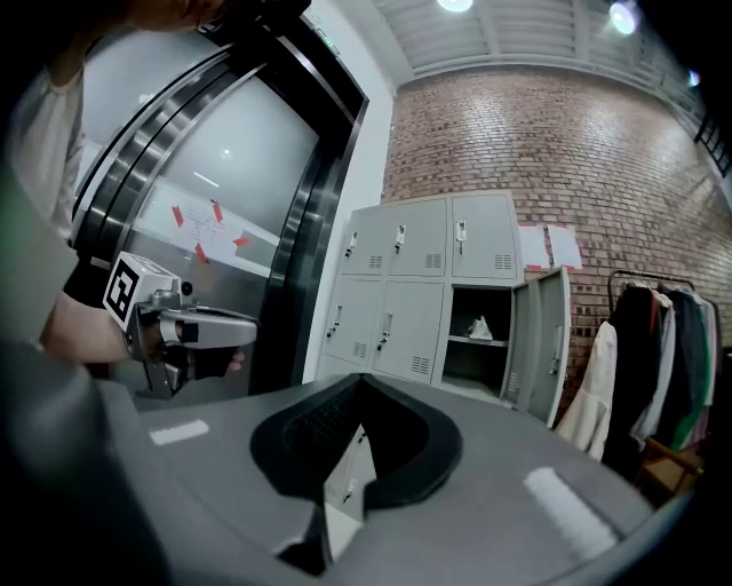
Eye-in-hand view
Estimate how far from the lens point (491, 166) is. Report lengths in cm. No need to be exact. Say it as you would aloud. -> one hundred five centimetres
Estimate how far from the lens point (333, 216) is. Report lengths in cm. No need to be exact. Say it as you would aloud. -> ninety-six centimetres
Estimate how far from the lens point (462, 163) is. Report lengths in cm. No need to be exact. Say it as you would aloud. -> one hundred nineteen centimetres
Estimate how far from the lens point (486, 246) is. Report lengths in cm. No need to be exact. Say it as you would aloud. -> sixty-four centimetres
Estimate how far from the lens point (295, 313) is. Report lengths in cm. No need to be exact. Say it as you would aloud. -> eighty-four centimetres
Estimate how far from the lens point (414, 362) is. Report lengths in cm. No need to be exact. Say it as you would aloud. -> sixty-eight centimetres
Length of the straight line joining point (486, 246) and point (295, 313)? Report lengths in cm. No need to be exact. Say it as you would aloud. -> ninety-four centimetres
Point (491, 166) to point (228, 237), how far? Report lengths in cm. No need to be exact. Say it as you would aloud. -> one hundred eighty-nine centimetres
